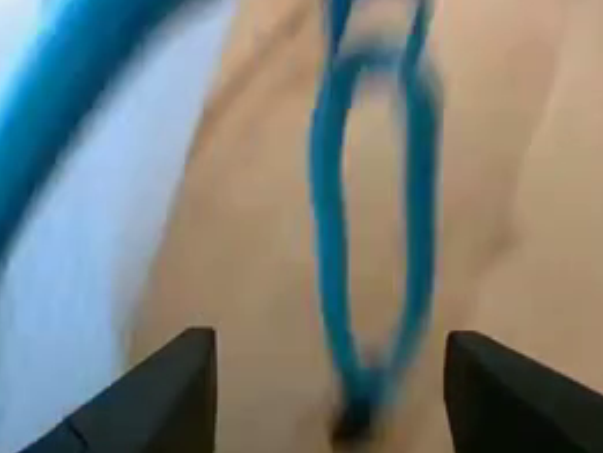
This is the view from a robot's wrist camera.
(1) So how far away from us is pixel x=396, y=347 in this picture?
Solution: Approx. 18.8 cm.
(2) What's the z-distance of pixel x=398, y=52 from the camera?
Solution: Approx. 26.9 cm.
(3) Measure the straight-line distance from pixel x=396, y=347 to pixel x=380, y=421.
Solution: Approx. 2.1 cm.
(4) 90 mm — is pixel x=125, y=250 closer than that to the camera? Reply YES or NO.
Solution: NO.
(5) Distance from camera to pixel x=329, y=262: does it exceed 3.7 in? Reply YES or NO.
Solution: YES.
